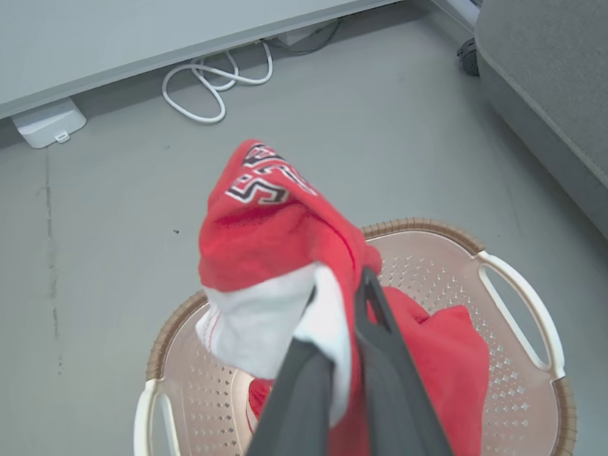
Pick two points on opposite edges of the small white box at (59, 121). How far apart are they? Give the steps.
Real size: about 9.1 cm
Edges: (21, 135), (81, 114)
Apparent size = sqrt((81 - 21)^2 + (135 - 114)^2) = 64 px
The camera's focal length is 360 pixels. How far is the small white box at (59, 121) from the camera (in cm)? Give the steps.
Depth = focal length * real size / apparent size = 360 * 9.1 / 64 = 51.2 cm
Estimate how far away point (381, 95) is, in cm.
61.8
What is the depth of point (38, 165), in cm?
53.3
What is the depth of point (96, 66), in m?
0.51
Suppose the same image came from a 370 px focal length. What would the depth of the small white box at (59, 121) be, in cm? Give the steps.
Depth = focal length * real size / apparent size = 370 * 9.1 / 64 = 52.6 cm
